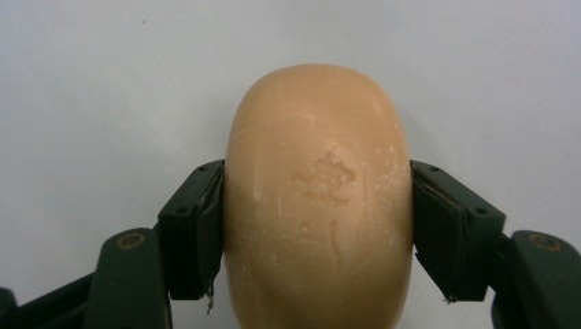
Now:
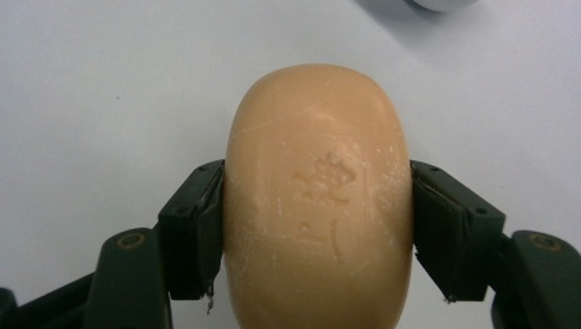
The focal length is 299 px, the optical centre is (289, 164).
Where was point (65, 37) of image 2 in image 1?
out of view
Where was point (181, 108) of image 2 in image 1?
[218, 34]
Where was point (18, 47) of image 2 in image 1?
out of view
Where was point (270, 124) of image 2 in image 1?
moved
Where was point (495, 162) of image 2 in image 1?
out of view
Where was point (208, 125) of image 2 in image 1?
[250, 52]
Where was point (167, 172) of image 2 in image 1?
[206, 106]
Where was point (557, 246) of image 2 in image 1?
on the gripper
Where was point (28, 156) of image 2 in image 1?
[51, 93]
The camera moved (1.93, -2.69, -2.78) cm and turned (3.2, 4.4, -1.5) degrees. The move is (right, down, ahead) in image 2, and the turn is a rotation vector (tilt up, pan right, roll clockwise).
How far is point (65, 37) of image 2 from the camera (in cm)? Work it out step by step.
Match in image 1: out of view, so can't triangulate
Depth by eye ≈ 18.8 cm
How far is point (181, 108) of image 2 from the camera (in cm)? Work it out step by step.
Match in image 1: (218, 34)
Lens distortion: small
Corrected for the turn = (218, 34) rotated by (-3.2, -4.4, 1.5) degrees = (198, 49)
Parallax in y = 49 - 108 = -59 px
Pixels from centre = 49 - 164 = -115 px
Depth = (focal length · move down - pixels from centre · move ahead) / parallax = (299 · (-2.69) - (-115) · (-2.78)) / (-59) = (-804.31 - 319.7) / (-59) = -1124.01 / (-59) = 19.1 cm
